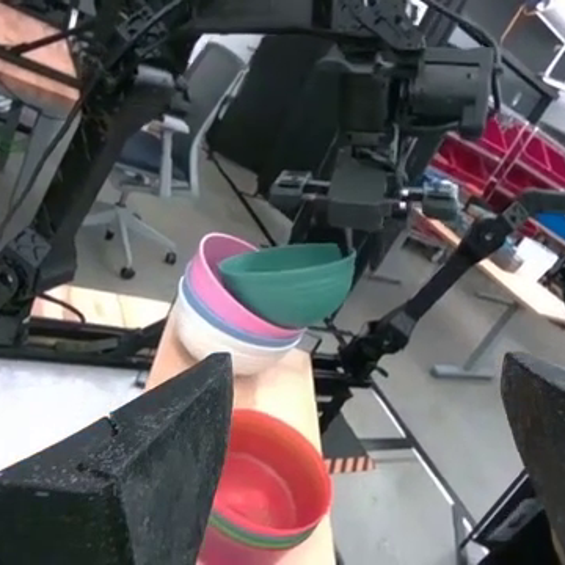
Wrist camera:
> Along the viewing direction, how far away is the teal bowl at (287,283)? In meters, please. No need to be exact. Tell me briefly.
About 0.52 m from the camera.
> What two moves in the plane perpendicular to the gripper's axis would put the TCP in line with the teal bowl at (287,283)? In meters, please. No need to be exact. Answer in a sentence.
It's 0.05 m left and 0.12 m down in the gripper's frame.
